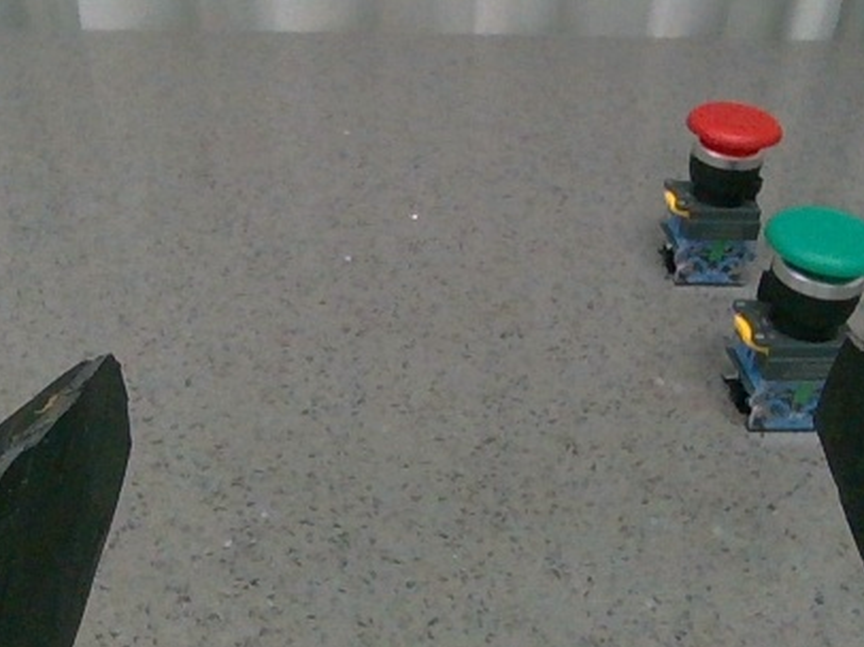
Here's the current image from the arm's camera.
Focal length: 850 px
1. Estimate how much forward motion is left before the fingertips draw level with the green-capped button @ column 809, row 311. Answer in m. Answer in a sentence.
Projected onto the approach axis, the distance from the fingertips to the green-capped button @ column 809, row 311 comes to 0.143 m.
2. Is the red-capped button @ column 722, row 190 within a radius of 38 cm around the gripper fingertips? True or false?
true
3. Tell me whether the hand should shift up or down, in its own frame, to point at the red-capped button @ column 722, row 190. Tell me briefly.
It's down in the gripper's frame.
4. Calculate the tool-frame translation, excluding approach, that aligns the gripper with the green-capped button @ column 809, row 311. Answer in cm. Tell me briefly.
You'd move 13.1 cm to the right and 10.1 cm down.
